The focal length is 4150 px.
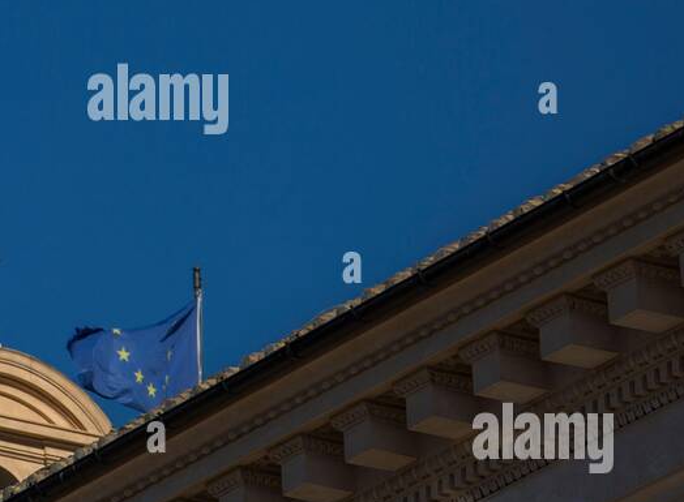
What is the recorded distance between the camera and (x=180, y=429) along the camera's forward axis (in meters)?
26.2

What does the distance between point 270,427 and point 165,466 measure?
0.95 meters

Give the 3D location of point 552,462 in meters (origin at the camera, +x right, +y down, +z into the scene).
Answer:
(1.25, 1.26, 24.80)

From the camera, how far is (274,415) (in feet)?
84.6

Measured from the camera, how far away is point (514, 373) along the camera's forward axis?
24810 mm

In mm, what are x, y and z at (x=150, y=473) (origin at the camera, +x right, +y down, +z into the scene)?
(-1220, 1424, 26494)

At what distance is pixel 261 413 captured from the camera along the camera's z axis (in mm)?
25844

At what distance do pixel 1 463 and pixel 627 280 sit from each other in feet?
35.5

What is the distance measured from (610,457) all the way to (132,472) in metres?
3.54

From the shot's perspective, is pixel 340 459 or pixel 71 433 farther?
pixel 71 433

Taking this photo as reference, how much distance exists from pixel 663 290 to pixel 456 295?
1309 millimetres

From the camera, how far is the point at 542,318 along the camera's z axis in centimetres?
2464

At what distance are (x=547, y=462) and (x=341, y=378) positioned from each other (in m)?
1.45

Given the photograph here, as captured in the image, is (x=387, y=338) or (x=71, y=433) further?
(x=71, y=433)

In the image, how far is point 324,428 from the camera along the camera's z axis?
25.6 m

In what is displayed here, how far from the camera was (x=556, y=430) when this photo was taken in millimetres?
24813

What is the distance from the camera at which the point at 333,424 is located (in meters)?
25.6

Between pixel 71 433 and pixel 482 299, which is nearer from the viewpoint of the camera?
pixel 482 299

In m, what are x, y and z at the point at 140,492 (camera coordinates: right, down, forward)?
(-1.29, 1.55, 26.57)

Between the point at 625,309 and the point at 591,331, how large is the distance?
39 cm

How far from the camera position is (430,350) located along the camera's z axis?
25.0 metres
